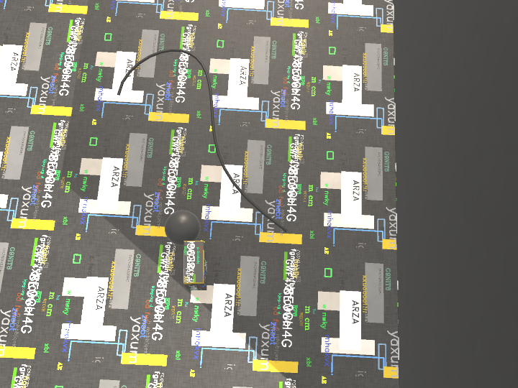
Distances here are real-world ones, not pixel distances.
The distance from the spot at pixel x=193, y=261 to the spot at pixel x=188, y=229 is 2.5 inches.
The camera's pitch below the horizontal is 73 deg.
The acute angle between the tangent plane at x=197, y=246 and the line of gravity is 90 deg.
